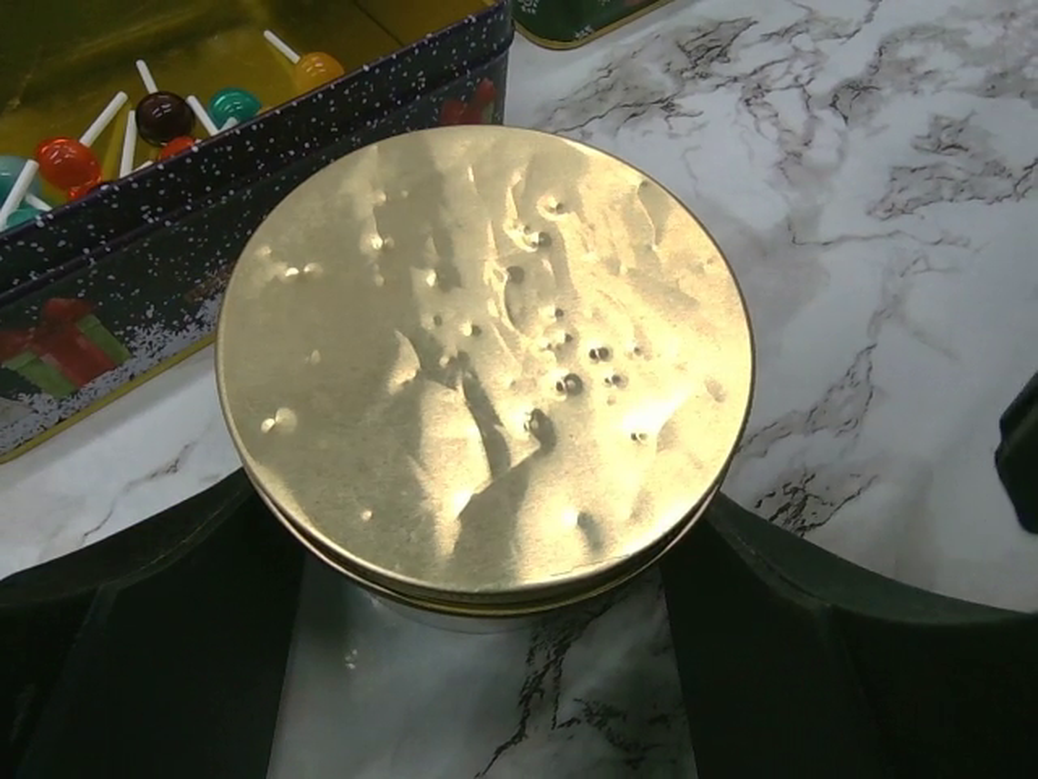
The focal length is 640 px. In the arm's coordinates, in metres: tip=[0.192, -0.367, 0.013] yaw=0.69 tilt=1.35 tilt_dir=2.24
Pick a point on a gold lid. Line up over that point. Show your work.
Gold lid: at (484, 348)
Where the gripper would land: (496, 477)
Error right in the image ≈ -0.005 m
Error up in the image ≈ -0.001 m
Image right, in the arm's axes = (cos(yaw), sin(yaw)) = (cos(0.69), sin(0.69)) = (0.771, 0.637)
Image up, in the arm's axes = (-sin(yaw), cos(yaw)) = (-0.637, 0.771)
Move = error right × image right + error up × image up = -0.005 × (0.771, 0.637) + (-0.001) × (-0.637, 0.771) = (-0.003, -0.004) m
Goal = tip + move = (0.192, -0.367) + (-0.003, -0.004) = (0.189, -0.371) m
Length of the move = √((-0.003)² + (-0.004)²) = 0.005 m
Lined up already (within 0.02 m)? 0.005 < 0.02, so yes
